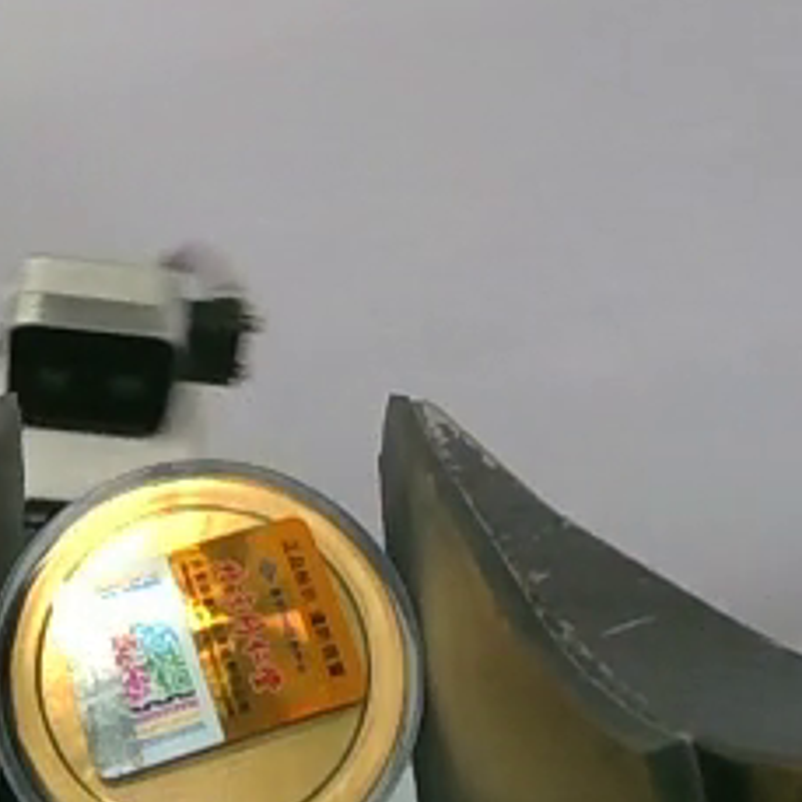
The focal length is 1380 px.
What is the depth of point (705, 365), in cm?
86.2
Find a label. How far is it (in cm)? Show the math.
Location: (218, 646)
Endpoints: (77, 686), (342, 604)
Span in the image = √((342 − 77)² + (686 − 604)²) = 277 px
Physical span ≈ 2.6 cm
Distance from the camera = focal length × physical span / span in the image = 1380 × 2.6 / 277 = 13.0 cm
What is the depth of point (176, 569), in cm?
13.3
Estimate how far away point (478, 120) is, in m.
0.805
